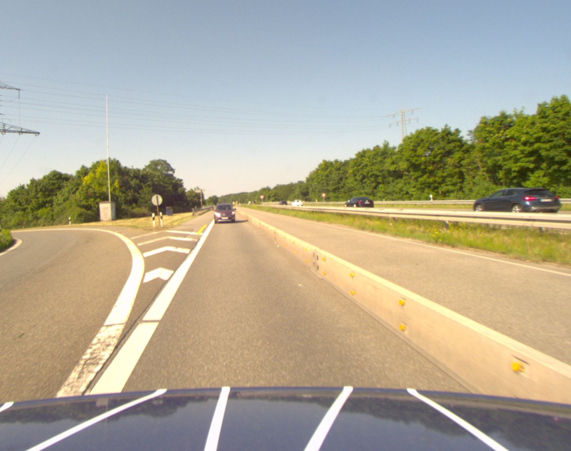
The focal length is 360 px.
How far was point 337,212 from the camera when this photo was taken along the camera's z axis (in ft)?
88.4

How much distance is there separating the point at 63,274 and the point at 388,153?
2177 inches

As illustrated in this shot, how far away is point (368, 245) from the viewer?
12747 mm

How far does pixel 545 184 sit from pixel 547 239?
27.8m

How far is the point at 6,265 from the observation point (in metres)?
11.7

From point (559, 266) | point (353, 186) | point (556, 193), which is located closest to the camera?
point (559, 266)

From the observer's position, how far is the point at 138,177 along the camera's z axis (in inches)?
2617

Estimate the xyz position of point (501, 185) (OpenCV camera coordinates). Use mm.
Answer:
(19740, -3909, 37882)

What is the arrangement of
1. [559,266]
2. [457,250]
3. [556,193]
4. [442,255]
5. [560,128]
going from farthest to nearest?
[560,128] → [556,193] → [457,250] → [442,255] → [559,266]

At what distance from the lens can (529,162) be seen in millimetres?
33712

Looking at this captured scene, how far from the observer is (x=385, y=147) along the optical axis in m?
58.3

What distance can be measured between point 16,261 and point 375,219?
53.4ft

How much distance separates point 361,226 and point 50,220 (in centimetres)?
5375

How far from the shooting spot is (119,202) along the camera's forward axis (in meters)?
59.3

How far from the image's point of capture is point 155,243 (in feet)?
49.9

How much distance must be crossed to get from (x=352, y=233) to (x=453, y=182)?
40018 mm

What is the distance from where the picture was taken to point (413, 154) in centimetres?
4843

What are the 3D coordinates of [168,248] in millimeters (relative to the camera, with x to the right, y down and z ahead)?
(-4625, 877, 13543)

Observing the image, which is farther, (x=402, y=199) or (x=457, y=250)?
(x=402, y=199)

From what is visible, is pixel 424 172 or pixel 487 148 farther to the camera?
pixel 424 172

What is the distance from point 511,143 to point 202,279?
3680cm

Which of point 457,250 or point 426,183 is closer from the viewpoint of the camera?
point 457,250

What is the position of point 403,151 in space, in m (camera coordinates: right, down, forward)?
(14.92, -9.94, 50.96)
